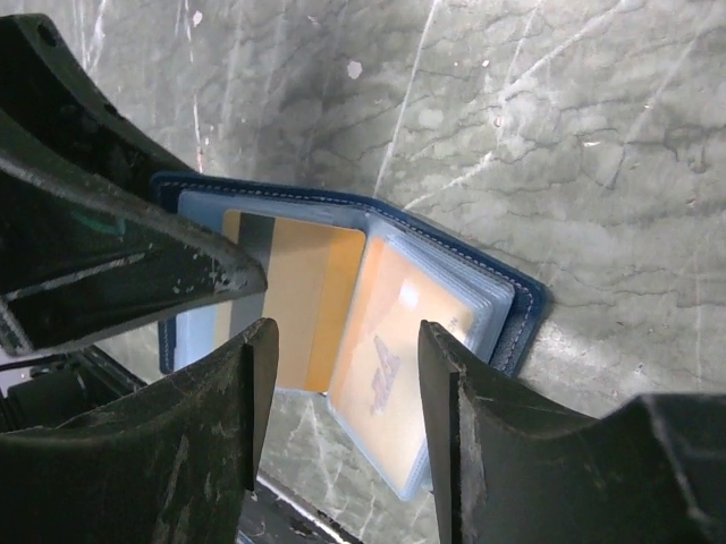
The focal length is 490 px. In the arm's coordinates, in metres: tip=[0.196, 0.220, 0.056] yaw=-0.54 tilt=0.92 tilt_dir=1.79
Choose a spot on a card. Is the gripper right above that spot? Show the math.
Card: pixel (402, 299)
Going straight down, the gripper lands at: (419, 303)
Gap right in the image ≈ -0.008 m
Gap up in the image ≈ -0.001 m
Image right, in the arm's axes = (cos(yaw), sin(yaw)) = (cos(-0.54), sin(-0.54)) = (0.858, -0.514)
Image up, in the arm's axes = (-sin(yaw), cos(yaw)) = (0.514, 0.858)
Move = gap right · image right + gap up · image up = -0.008 · (0.858, -0.514) + (-0.001) · (0.514, 0.858) = (-0.007, 0.003) m
Target = tip + move = (0.196, 0.220) + (-0.007, 0.003) = (0.189, 0.223) m
Length of the move = √((-0.007)² + 0.003²) = 0.008 m
Lined up (within 0.02 m)? 0.008 < 0.02, so yes
